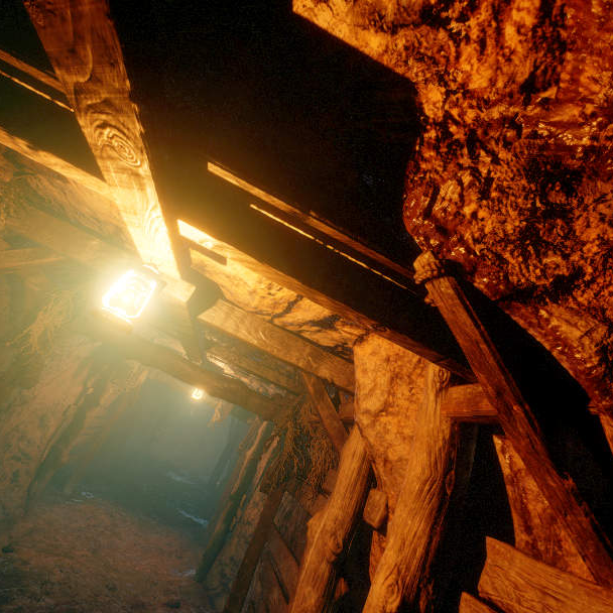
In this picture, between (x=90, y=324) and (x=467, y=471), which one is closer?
(x=467, y=471)

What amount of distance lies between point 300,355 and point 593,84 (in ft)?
9.28

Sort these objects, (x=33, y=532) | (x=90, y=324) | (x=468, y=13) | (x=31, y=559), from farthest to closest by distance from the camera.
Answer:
(x=33, y=532), (x=31, y=559), (x=90, y=324), (x=468, y=13)

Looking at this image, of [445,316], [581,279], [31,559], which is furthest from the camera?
[31,559]

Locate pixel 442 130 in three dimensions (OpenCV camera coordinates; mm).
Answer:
(492, -636, 1158)

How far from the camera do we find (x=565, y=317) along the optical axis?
104 centimetres

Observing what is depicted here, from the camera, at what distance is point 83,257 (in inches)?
122

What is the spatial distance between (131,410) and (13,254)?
11.7 metres

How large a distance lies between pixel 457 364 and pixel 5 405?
23.6ft

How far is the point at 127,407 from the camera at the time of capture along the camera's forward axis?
12.8m

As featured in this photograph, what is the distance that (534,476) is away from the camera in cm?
131

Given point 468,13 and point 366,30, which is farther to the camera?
point 366,30

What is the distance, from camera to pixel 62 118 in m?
1.66

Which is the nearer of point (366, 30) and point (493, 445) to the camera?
point (366, 30)

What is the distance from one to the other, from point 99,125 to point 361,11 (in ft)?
3.13

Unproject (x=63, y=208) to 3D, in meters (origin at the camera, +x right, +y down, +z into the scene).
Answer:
(-2.52, -1.02, 3.38)

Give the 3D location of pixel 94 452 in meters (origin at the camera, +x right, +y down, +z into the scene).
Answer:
(-6.32, 4.35, 9.73)

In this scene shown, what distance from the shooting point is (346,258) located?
1.82 metres

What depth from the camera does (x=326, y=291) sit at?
5.63ft

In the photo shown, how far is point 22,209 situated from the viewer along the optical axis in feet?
9.89

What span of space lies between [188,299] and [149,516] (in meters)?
11.1

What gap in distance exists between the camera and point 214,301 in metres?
3.28

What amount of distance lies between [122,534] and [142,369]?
13.5 feet
